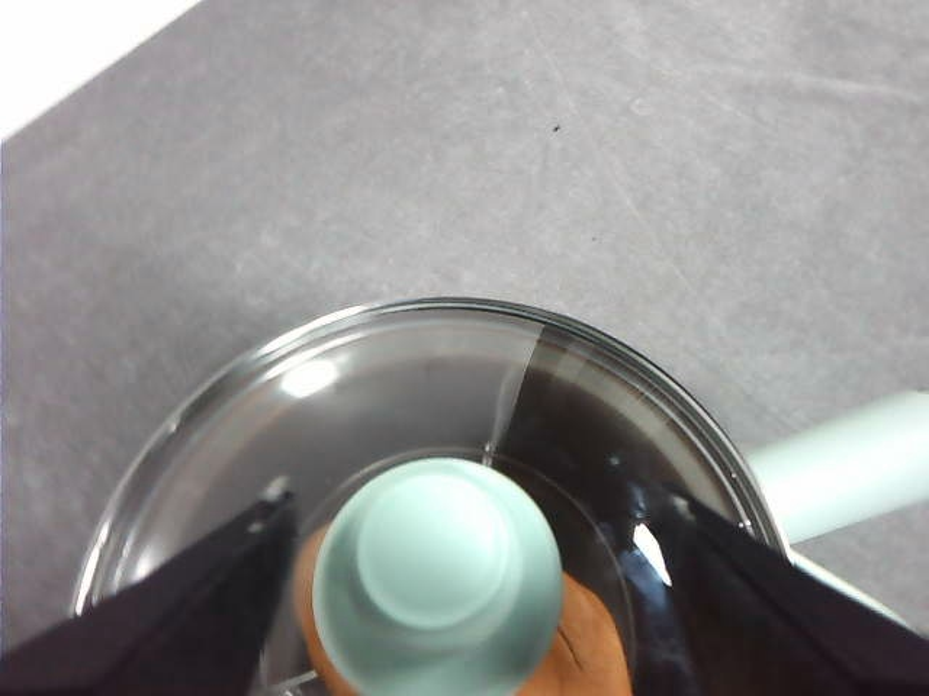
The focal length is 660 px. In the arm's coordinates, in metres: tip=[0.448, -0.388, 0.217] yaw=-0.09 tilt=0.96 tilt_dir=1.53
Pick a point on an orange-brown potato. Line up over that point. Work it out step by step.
Orange-brown potato: at (585, 648)
Going straight down, the gripper lands at: (480, 506)
Offset right in the image ≈ 0.021 m
Offset up in the image ≈ -0.017 m
Image right, in the arm's axes = (cos(yaw), sin(yaw)) = (cos(-0.09), sin(-0.09)) = (0.996, -0.090)
Image up, in the arm's axes = (-sin(yaw), cos(yaw)) = (0.090, 0.996)
Move = offset right × image right + offset up × image up = 0.021 × (0.996, -0.090) + (-0.017) × (0.090, 0.996) = (0.019, -0.019) m
New position = tip + move = (0.448, -0.388) + (0.019, -0.019) = (0.467, -0.407) m
Distance to move = √(0.019² + (-0.019)²) = 0.027 m
Already lined up (within 0.02 m)? 0.027 ≥ 0.02, so no
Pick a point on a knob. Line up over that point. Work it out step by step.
Knob: at (434, 573)
Going straight down, the gripper lands at: (480, 506)
Offset right in the image ≈ -0.007 m
Offset up in the image ≈ -0.015 m
Image right, in the arm's axes = (cos(yaw), sin(yaw)) = (cos(-0.09), sin(-0.09)) = (0.996, -0.090)
Image up, in the arm's axes = (-sin(yaw), cos(yaw)) = (0.090, 0.996)
Move = offset right × image right + offset up × image up = -0.007 × (0.996, -0.090) + (-0.015) × (0.090, 0.996) = (-0.008, -0.014) m
New position = tip + move = (0.448, -0.388) + (-0.008, -0.014) = (0.440, -0.402) m
Distance to move = √((-0.008)² + (-0.014)²) = 0.016 m
Already lined up (within 0.02 m)? 0.016 < 0.02, so yes
